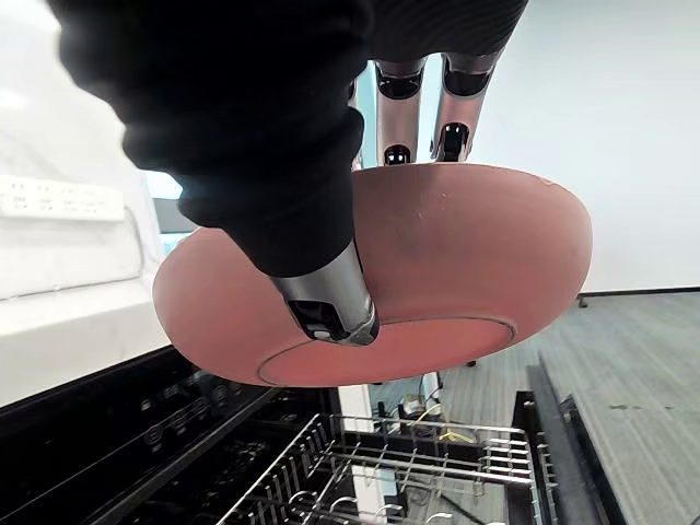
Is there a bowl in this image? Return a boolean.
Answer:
true
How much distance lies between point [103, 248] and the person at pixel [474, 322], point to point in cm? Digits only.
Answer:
not in frame
